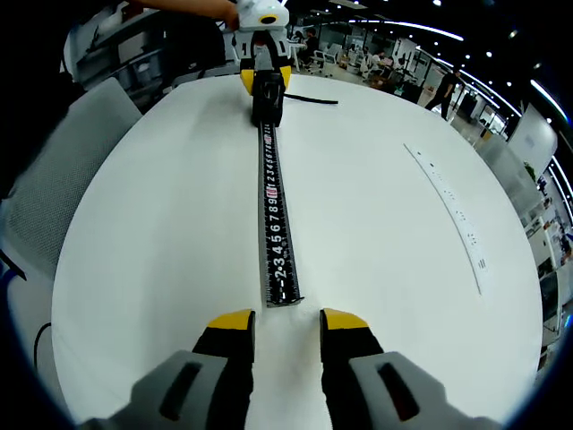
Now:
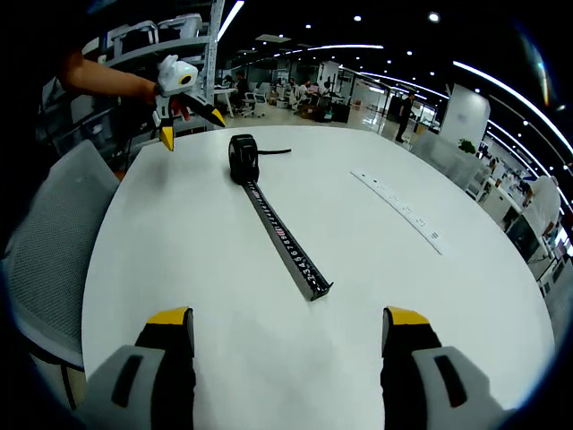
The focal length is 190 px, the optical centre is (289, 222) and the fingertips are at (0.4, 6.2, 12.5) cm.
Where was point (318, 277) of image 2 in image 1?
[291, 278]
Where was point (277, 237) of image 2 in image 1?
[262, 199]
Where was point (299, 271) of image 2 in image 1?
[267, 260]
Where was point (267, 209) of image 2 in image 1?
[272, 159]
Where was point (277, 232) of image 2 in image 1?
[266, 192]
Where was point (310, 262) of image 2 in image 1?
[290, 250]
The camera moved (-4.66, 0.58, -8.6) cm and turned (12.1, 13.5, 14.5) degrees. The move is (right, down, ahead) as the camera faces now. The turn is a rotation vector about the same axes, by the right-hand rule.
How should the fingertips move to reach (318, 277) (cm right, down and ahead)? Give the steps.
Match in image 1: (291, 278)
Lens distortion: small
Without the rotation = (291, 278) rotated by (-12.1, -13.5, -14.5) degrees = (265, 330)
Disparity in x = 265 - 318 = -53 px
Pixels from centre = 265 - 289 = -24 px
Depth = (focal length * move right - pixels from centre * move ahead) / disparity = (190 * (-4.66) - (-24) * (-8.6)) / (-53) = (-885.4 - 206.4) / (-53) = -1091.8 / (-53) = 20.6 cm
Right of the camera: about 3.3 cm
Down from the camera: about 6.3 cm
From the fingertips = (right, down, depth) - fingertips = (3.3, 6.3, 20.6) - (0.4, 6.2, 12.5) = (2.9, 0.1, 8.1) cm
Between the fingers? no
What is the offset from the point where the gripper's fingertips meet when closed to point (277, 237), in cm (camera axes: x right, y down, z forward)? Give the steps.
Match in image 1: (262, 199)
Lens distortion: small
Without the rotation = (262, 199) rotated by (-12.1, -13.5, -14.5) degrees = (214, 253)
Disparity in x = 214 - 277 = -63 px
Pixels from centre = 214 - 289 = -75 px
Depth = (focal length * move right - pixels from centre * move ahead) / disparity = (190 * (-4.66) - (-75) * (-8.6)) / (-63) = (-885.4 - 645) / (-63) = -1530.4 / (-63) = 24.3 cm
Right of the camera = (x - centre x) * depth / focal length = (277 - 289) * 24.3 / 190 = -1.5 cm
Down from the camera = (y - centre y) * depth / focal length = (237 - 222) * 24.3 / 190 = 1.9 cm
From the fingertips = (right, down, depth) - fingertips = (-1.5, 1.9, 24.3) - (0.4, 6.2, 12.5) = (-1.9, -4.3, 11.8) cm
Between the fingers? no
